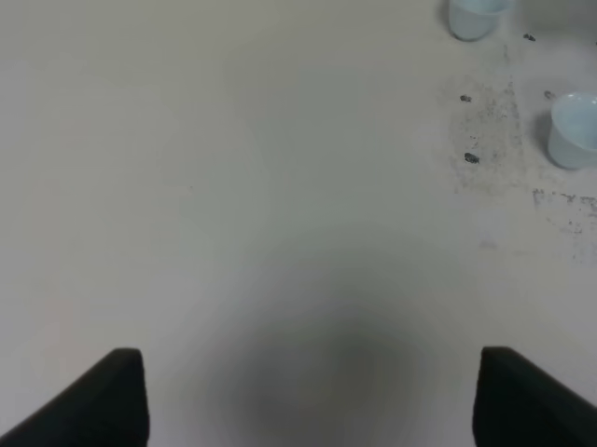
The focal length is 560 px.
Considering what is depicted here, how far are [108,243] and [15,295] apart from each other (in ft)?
0.191

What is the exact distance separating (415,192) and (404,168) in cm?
2.2

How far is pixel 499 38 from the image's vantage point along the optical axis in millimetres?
481

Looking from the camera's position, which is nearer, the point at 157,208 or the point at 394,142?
the point at 157,208

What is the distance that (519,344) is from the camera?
0.334 m

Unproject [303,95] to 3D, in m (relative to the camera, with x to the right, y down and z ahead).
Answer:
(0.000, -0.100, 0.430)

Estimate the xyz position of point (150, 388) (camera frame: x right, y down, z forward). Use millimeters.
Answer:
(-27, 28, 99)

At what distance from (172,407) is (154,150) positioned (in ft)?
1.005

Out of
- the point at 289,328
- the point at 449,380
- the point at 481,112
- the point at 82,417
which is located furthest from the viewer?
the point at 481,112

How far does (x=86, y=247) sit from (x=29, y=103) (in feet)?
0.424

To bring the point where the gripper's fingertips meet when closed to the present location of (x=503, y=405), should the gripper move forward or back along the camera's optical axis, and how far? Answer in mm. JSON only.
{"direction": "back", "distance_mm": 29}

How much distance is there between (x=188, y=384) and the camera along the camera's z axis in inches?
12.07

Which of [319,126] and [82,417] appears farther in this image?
[319,126]

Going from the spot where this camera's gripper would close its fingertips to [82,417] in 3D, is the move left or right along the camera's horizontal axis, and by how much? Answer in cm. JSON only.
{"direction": "left", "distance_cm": 3.8}

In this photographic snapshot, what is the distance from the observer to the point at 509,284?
0.356 m

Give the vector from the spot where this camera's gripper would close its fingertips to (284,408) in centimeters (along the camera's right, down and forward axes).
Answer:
(-1.4, 6.7, 18.1)

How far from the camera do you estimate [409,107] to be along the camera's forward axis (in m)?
0.432

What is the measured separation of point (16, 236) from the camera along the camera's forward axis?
13.68 inches

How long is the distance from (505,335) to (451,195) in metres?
0.104

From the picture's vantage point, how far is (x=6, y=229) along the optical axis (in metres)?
0.349

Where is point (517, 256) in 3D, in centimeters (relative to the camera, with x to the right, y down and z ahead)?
(13.8, 1.9, 36.8)

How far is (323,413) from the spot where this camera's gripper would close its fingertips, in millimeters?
194

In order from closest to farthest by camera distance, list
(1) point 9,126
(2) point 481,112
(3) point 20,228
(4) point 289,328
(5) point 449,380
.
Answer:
(5) point 449,380, (4) point 289,328, (3) point 20,228, (1) point 9,126, (2) point 481,112

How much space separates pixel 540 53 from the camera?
0.476 m

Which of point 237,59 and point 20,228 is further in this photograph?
point 237,59

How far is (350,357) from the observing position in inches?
12.69

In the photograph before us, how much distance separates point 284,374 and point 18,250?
176mm
